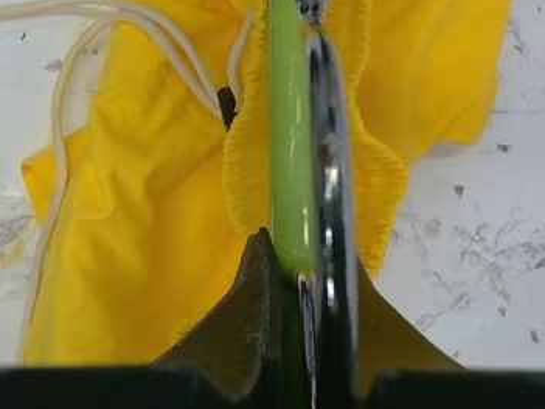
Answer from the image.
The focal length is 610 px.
(1) From where the camera is, is the surface at (x=538, y=266) the more distant one compared to the surface at (x=286, y=97)?
A. No
B. Yes
Solution: B.
(2) Can you tell how far the surface at (x=440, y=184) is from the camera?
A. 15.7 inches
B. 9.6 inches
C. 5.9 inches
Solution: A.
(3) What distance separates the surface at (x=115, y=341) from the camera?
A. 8.0 inches
B. 11.4 inches
Solution: B.
(4) Distance from the surface at (x=286, y=97) to the surface at (x=538, y=266)?
A. 8.9 inches
B. 14.8 inches
C. 5.3 inches
Solution: B.
(5) The surface at (x=166, y=333) closer than the surface at (x=84, y=243)?
A. No
B. Yes
Solution: A.
